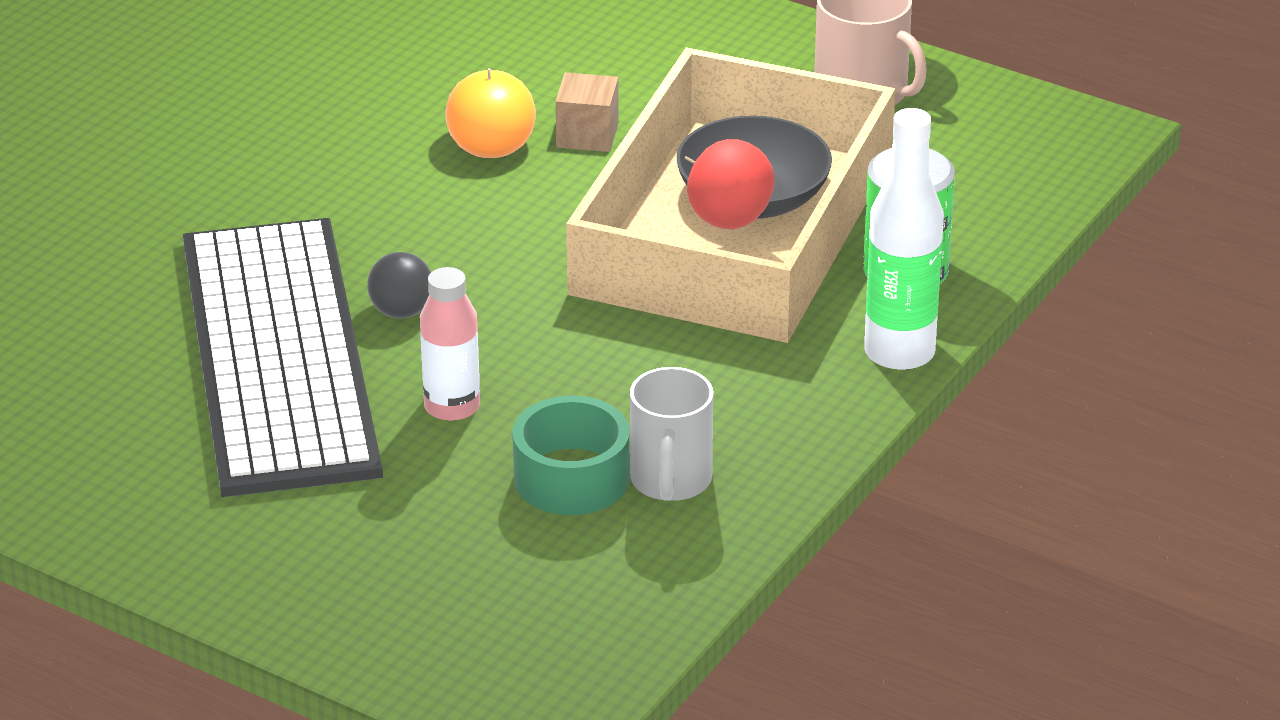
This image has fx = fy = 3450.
Between the ball @ <399, 284> and the block @ <587, 112>, how far is it?
1) 0.19 m
2) 0.11 m
3) 0.31 m
4) 0.07 m
3) 0.31 m
i need the depth for the block @ <587, 112>
1) 8.95 m
2) 4.44 m
3) 3.13 m
4) 6.31 m
3) 3.13 m
Say how far the keyboard @ <279, 358> is from the point at <327, 285>.
1) 0.05 m
2) 0.11 m
3) 0.22 m
4) 0.02 m
2) 0.11 m
Please give distance of the point at <705, 239> from the point at <345, 341>.
1) 0.09 m
2) 0.17 m
3) 0.35 m
3) 0.35 m
What's the camera's distance to the keyboard @ <279, 358>?
1) 1.90 m
2) 4.38 m
3) 1.25 m
4) 2.88 m
4) 2.88 m
Measure the straight-line distance from the point at <357, 206> to the point at <403, 278>.
1) 0.13 m
2) 0.19 m
2) 0.19 m
